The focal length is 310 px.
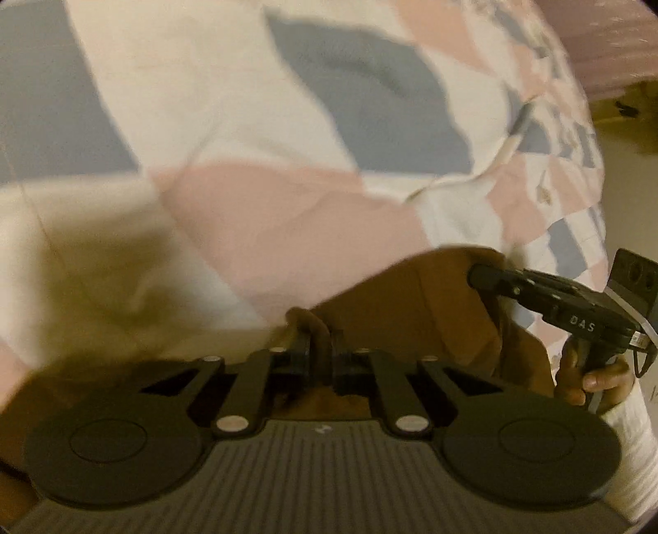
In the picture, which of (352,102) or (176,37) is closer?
(176,37)

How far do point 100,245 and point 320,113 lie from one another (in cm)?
15.5

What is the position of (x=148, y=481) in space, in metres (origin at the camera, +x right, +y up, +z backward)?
(-0.032, -0.039, -0.039)

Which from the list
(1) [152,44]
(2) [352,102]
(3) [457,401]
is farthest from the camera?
(2) [352,102]

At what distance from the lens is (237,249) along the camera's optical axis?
0.538ft

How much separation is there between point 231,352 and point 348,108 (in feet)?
0.584

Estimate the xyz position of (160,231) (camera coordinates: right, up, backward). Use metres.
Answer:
(-0.084, 0.018, -0.140)

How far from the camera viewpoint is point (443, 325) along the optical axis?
0.698 ft

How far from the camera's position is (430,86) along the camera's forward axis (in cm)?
22.6

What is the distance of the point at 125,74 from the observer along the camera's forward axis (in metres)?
0.114

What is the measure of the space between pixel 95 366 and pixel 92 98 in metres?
0.139

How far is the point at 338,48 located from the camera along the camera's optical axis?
0.607 ft

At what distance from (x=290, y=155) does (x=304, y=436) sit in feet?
0.525

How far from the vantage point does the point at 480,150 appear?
27.0 cm

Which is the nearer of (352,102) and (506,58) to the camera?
(352,102)

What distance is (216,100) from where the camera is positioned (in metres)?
0.149

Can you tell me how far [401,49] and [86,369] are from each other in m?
0.317

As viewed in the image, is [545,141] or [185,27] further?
[545,141]

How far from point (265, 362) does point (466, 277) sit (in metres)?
0.201

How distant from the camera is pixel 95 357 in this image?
0.390 feet

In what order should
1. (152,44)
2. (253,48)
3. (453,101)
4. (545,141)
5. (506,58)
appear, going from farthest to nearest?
(545,141) → (506,58) → (453,101) → (253,48) → (152,44)

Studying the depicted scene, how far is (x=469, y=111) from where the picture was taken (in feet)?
0.840

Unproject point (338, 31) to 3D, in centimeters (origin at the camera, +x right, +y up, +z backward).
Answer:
(1.0, 17.8, -18.2)
